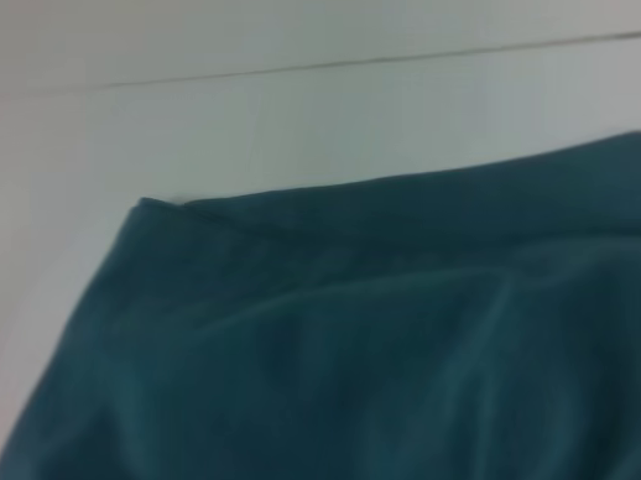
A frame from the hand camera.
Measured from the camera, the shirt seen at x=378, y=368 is 28.8 cm away.
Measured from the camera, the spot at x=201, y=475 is 29.9 cm away.
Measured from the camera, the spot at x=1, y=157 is 46.5 cm away.
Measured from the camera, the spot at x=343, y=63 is 37.4 cm away.
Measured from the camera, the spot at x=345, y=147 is 34.7 cm away.
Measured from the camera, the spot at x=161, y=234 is 37.4 cm away.
